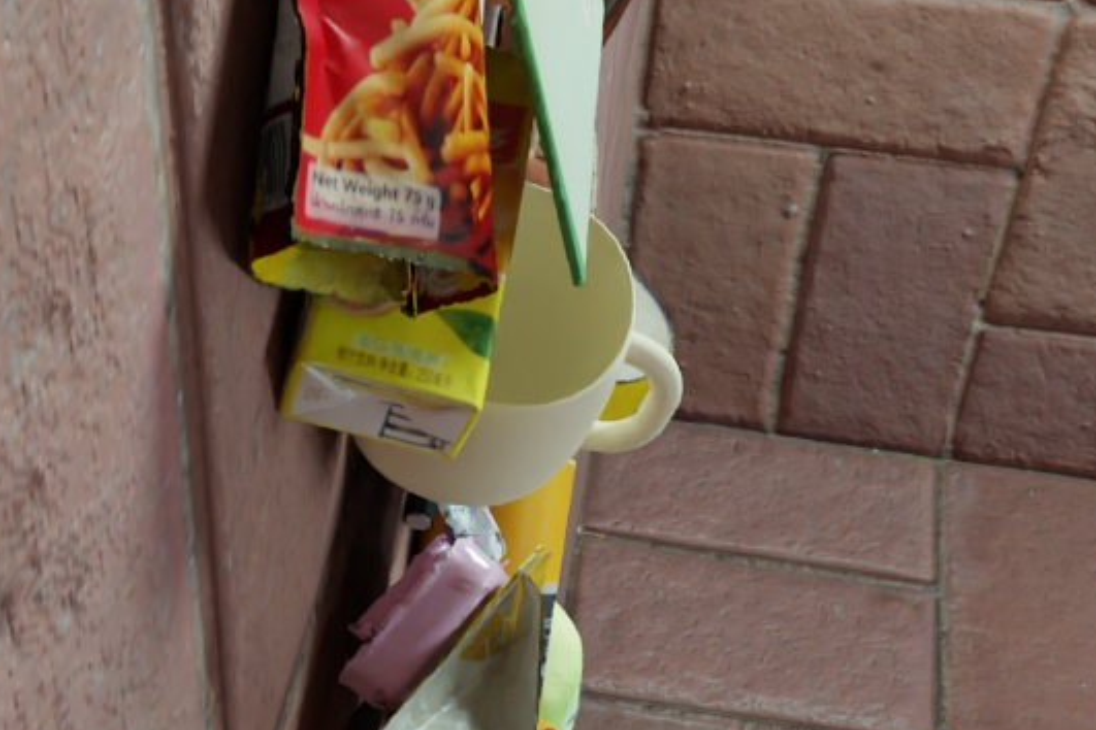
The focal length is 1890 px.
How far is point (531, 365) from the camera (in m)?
0.625
